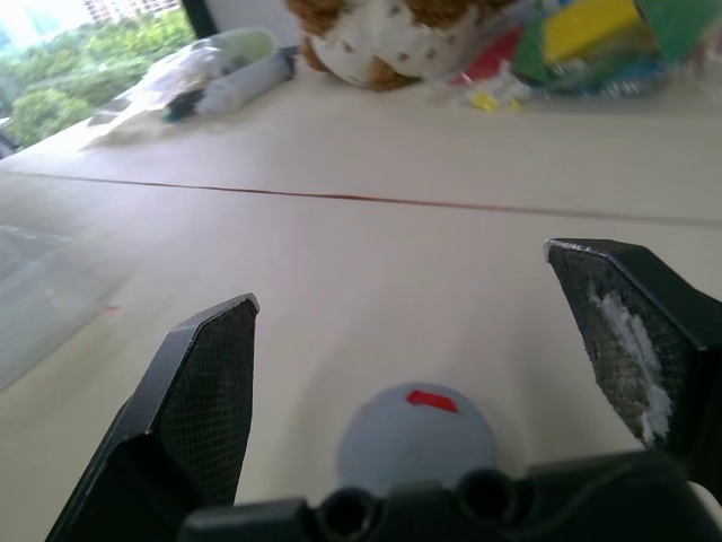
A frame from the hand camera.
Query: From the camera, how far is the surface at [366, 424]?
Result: about 122 mm
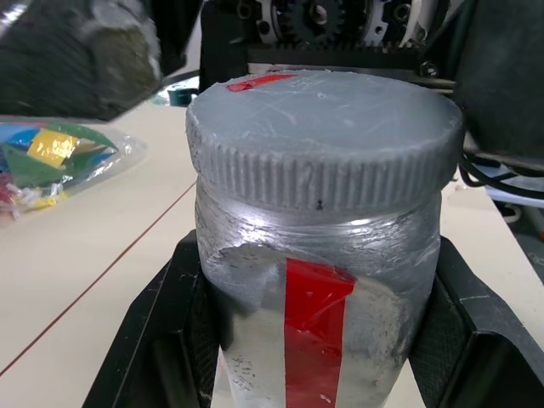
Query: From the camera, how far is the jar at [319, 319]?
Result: about 59 mm
